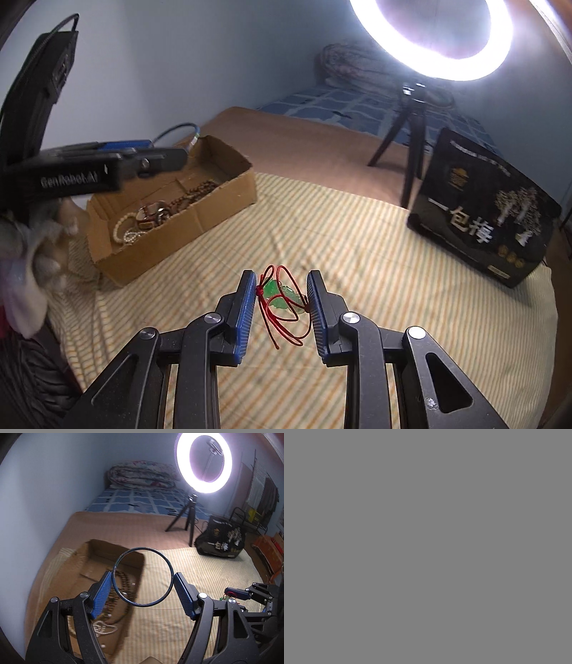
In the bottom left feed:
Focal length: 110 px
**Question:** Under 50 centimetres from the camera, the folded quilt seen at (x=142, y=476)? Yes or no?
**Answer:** no

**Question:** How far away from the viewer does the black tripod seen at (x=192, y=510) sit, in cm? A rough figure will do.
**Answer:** ~37 centimetres

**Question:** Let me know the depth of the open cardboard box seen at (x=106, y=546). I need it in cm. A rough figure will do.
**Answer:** ~28 centimetres

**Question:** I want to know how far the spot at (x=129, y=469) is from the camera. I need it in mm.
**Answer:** ~860 millimetres

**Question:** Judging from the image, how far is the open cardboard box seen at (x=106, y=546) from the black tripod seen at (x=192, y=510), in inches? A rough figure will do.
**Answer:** ~13 inches

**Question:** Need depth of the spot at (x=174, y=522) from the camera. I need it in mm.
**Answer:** ~445 millimetres

